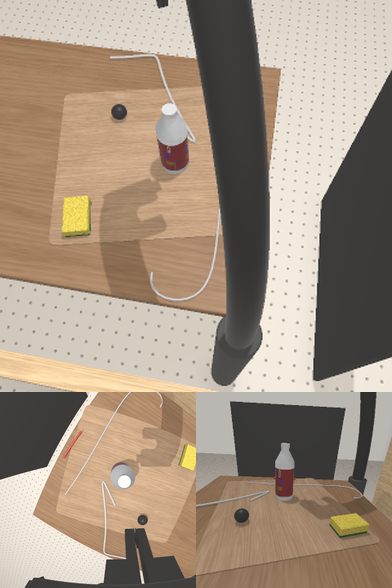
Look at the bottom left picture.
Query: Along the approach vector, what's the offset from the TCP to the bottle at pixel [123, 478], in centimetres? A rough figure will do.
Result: Close to 24 cm.
